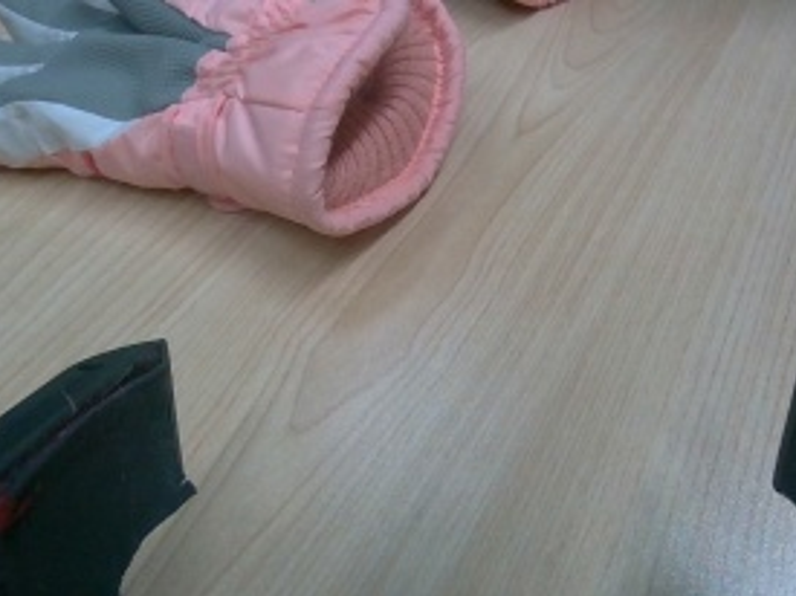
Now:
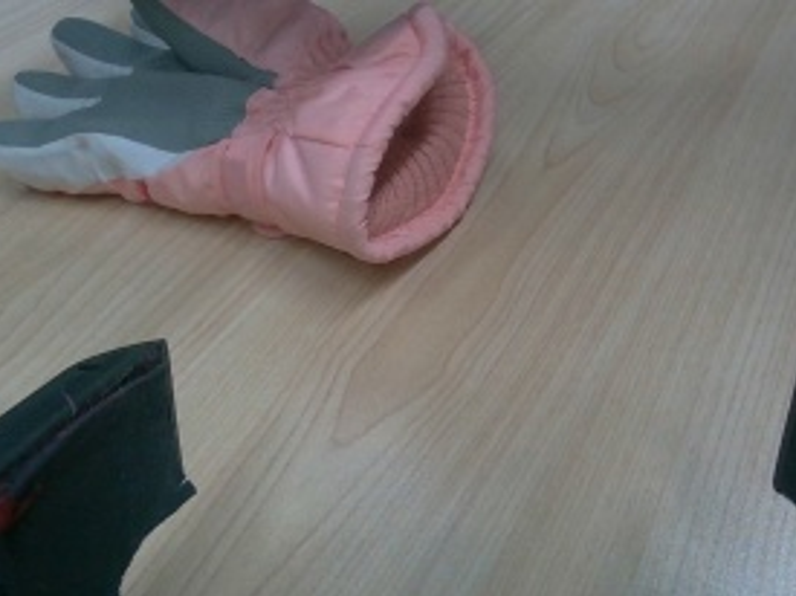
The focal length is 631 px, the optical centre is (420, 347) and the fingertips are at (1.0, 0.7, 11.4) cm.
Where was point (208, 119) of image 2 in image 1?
[157, 84]
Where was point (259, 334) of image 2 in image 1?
[213, 314]
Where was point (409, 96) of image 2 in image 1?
[367, 54]
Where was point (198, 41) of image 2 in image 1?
[146, 2]
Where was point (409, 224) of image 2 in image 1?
[372, 194]
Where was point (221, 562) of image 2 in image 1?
[169, 558]
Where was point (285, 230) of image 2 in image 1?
[241, 203]
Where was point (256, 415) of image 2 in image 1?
[208, 400]
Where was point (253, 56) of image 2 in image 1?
[203, 16]
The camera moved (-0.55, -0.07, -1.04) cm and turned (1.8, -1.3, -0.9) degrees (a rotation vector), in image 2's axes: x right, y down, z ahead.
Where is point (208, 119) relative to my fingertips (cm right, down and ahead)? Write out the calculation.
Match in image 1: (157, 84)
Lens distortion: small
Corrected for the turn = (157, 84) rotated by (-1.8, 1.3, 0.9) degrees = (181, 105)
Disparity in x = 181 − 208 = -27 px
Pixels from centre = 181 − 420 = -239 px
Depth = (focal length × move right − pixels from centre × move ahead) ÷ disparity = (631 × (-0.55) − (-239) × (-1.04)) ÷ (-27) = (-347.05 − 248.56) ÷ (-27) = -595.61 ÷ (-27) = 22.1 cm
Right of the camera = (x − centre x) × depth ÷ focal length = (208 − 420) × 22.1 ÷ 631 = -7.4 cm
Down from the camera = (y − centre y) × depth ÷ focal length = (119 − 347) × 22.1 ÷ 631 = -8.0 cm
From the fingertips = (right, down, depth) − fingertips = (-7.4, -8.0, 22.1) − (1.0, 0.7, 11.4) = (-8.4, -8.7, 10.7) cm
Would the fingertips close on that exact spot? no
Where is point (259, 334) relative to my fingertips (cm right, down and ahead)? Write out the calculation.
Match in image 1: (213, 314)
Lens distortion: small
Corrected for the turn = (213, 314) rotated by (-1.8, 1.3, 0.9) degrees = (229, 331)
Disparity in x = 229 − 259 = -30 px
Pixels from centre = 229 − 420 = -191 px
Depth = (focal length × move right − pixels from centre × move ahead) ÷ disparity = (631 × (-0.55) − (-191) × (-1.04)) ÷ (-30) = (-347.05 − 198.64) ÷ (-30) = -545.69 ÷ (-30) = 18.2 cm
Right of the camera = (x − centre x) × depth ÷ focal length = (259 − 420) × 18.2 ÷ 631 = -4.6 cm
Down from the camera = (y − centre y) × depth ÷ focal length = (334 − 347) × 18.2 ÷ 631 = -0.4 cm
From the fingertips = (right, down, depth) − fingertips = (-4.6, -0.4, 18.2) − (1.0, 0.7, 11.4) = (-5.6, -1.1, 6.8) cm
Would the fingertips close on that exact spot? no
